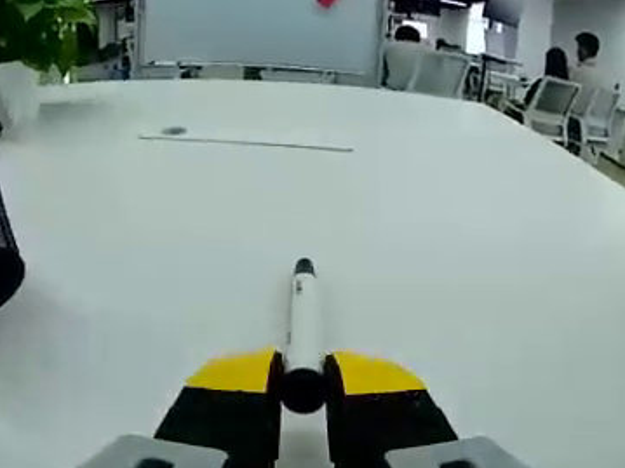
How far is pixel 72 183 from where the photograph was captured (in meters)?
0.331

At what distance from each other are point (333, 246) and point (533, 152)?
19.53 inches

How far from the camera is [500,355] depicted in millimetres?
179

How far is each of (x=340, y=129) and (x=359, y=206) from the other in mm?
262

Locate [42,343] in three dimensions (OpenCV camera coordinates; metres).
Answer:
(-0.145, 0.066, 0.155)

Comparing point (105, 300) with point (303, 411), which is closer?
point (303, 411)

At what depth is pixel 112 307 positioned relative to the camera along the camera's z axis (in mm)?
191

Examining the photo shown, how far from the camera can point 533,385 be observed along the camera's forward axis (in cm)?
15.8

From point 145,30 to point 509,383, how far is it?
1.553 metres

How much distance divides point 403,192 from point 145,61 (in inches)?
52.74

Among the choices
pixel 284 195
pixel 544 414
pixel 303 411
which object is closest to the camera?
pixel 303 411

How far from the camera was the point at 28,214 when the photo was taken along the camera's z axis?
265 millimetres

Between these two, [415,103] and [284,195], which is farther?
[415,103]

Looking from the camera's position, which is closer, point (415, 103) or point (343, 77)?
point (415, 103)

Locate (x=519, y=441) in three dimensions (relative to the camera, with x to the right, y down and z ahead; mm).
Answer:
(96, 99, 130)

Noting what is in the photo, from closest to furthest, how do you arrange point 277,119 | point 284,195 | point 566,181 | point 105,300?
point 105,300 → point 284,195 → point 566,181 → point 277,119

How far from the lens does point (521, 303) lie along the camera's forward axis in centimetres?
21.8

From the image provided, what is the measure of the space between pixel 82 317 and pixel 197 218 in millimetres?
136

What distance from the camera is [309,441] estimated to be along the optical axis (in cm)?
13.6

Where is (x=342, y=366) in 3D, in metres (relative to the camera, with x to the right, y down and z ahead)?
(0.009, 0.038, 0.101)

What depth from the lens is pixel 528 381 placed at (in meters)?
0.161

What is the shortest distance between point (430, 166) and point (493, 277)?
8.98 inches

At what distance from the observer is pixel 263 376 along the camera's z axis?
0.309 ft
